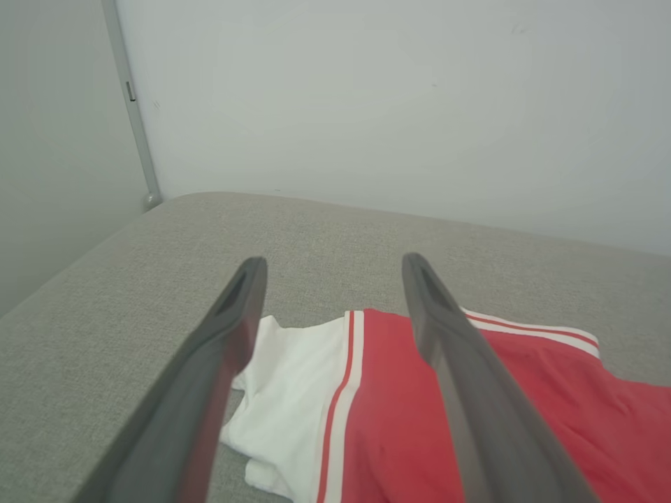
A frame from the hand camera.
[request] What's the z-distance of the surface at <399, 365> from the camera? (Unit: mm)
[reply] That's 256 mm.
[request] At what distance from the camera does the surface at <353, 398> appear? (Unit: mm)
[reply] Maybe 235 mm.
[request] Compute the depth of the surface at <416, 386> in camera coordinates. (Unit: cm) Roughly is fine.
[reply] That's 24 cm.
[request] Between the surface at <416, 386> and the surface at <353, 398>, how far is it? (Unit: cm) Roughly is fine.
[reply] Somewhere around 5 cm.
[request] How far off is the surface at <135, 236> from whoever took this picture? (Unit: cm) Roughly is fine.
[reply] I'd estimate 41 cm.
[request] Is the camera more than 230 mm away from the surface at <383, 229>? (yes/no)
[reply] Yes.
